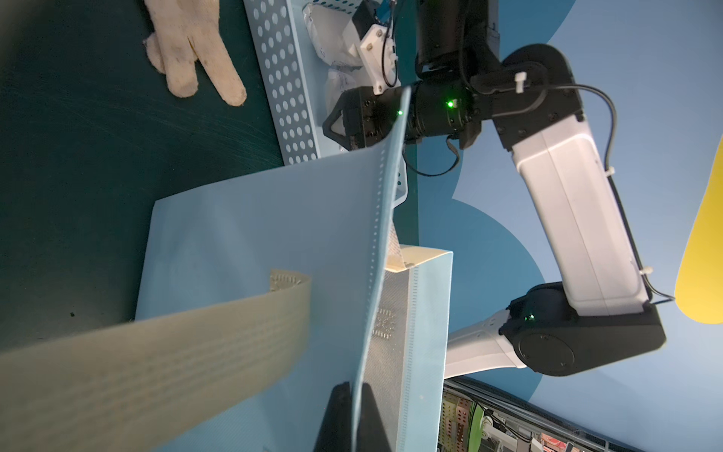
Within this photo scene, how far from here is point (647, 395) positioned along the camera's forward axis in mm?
555

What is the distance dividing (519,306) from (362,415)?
0.35m

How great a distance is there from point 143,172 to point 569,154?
0.38 m

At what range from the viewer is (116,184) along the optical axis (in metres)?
0.23

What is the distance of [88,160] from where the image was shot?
21.1 centimetres

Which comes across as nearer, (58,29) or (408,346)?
(58,29)

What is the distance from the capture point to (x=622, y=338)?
0.24 m

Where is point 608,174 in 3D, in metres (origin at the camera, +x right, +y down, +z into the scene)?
(0.227, -0.060, 0.229)

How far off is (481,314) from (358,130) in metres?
0.62

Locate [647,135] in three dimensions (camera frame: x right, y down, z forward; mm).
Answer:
(524, -188, 459)

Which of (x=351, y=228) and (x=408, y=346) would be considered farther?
(x=408, y=346)

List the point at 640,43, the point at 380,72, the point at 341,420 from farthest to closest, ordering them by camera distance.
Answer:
the point at 640,43
the point at 380,72
the point at 341,420

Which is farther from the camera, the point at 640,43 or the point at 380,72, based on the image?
the point at 640,43

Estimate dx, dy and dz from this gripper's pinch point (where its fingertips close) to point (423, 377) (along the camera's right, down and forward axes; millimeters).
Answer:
(92, 122, 260)

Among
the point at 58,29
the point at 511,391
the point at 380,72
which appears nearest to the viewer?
the point at 58,29

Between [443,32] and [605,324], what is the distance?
11.91 inches

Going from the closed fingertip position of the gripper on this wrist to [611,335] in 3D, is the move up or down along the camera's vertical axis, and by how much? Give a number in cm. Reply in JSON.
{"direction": "down", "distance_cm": 3.1}

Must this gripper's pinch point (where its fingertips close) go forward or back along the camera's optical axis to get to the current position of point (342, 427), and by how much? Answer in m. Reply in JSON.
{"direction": "back", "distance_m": 0.023}

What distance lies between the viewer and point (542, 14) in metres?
0.50

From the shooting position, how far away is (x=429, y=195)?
714mm

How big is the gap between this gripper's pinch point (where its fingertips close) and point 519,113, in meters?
0.25

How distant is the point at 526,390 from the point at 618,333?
58.5 cm

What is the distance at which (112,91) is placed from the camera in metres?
0.22

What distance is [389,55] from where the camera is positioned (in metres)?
0.32

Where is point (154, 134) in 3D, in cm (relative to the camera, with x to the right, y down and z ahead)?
(-19.4, -9.9, 24.2)

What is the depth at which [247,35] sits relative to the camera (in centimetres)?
29.8
